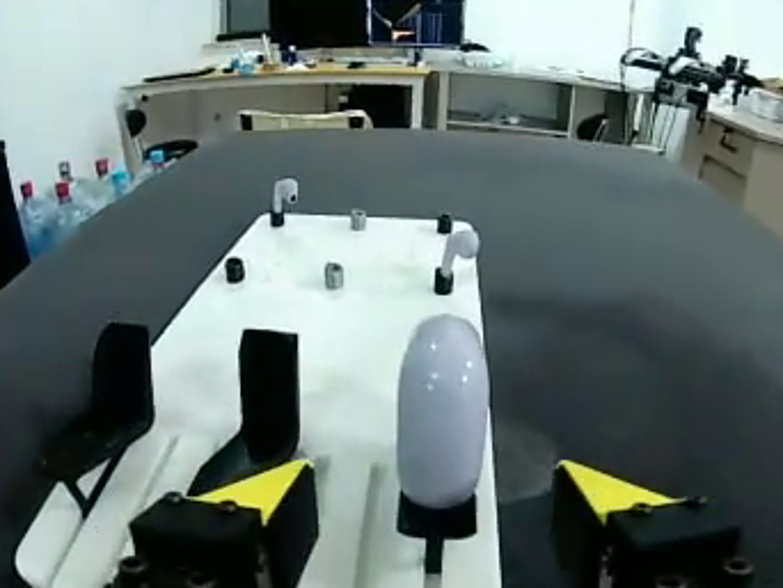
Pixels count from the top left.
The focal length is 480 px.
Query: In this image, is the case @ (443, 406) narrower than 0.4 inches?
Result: no
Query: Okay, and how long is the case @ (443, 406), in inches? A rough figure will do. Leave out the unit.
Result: 2
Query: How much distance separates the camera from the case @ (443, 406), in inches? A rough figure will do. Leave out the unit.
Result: 5
